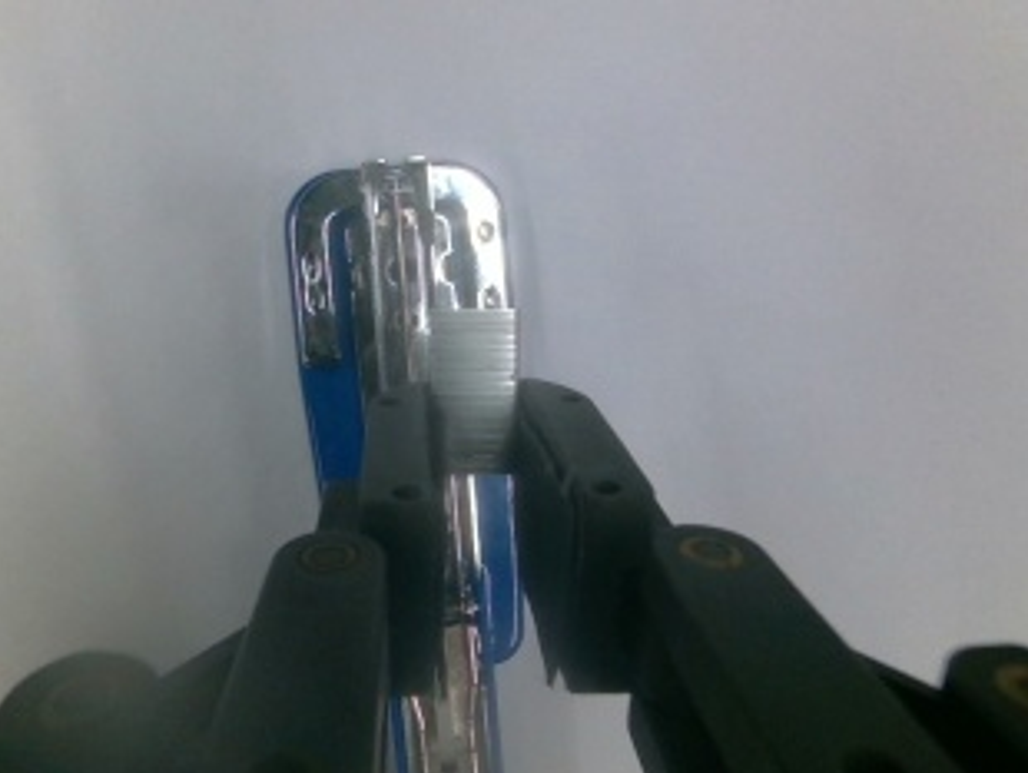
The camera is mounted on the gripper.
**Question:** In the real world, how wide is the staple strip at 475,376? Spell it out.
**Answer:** one centimetre

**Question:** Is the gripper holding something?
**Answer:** Yes, a ridged silvery piece.

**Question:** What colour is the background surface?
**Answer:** The background surface is a pale greyish white.

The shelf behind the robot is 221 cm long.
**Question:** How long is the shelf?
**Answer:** The shelf is 221 cm long.

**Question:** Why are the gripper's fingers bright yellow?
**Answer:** They're dark grey, not yellow.

